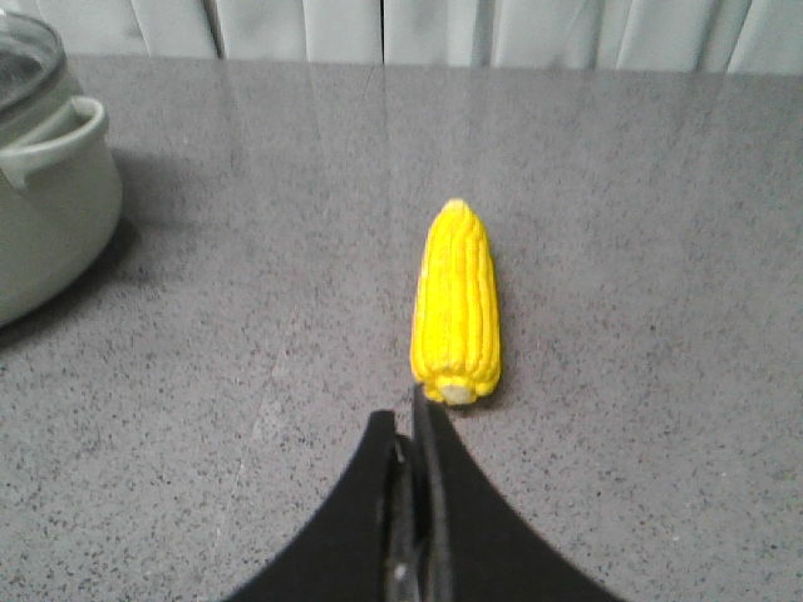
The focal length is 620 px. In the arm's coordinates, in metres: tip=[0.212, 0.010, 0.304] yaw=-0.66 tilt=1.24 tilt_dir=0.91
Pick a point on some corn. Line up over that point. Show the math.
Corn: at (456, 358)
Spot straight below the gripper: below the image
Offset right in the image ≈ 0.022 m
Offset up in the image ≈ 0.160 m
Image right, in the arm's axes = (cos(yaw), sin(yaw)) = (cos(-0.66), sin(-0.66)) = (0.790, -0.613)
Image up, in the arm's axes = (-sin(yaw), cos(yaw)) = (0.613, 0.790)
Move = offset right * image right + offset up * image up = 0.022 * (0.790, -0.613) + 0.160 * (0.613, 0.790) = (0.115, 0.113) m
New position = tip + move = (0.212, 0.010) + (0.115, 0.113) = (0.327, 0.123) m
Length of the move = sqrt(0.115^2 + 0.113^2) = 0.161 m
Lined up before moving (within 0.02 m)? 0.161 >= 0.02, so no
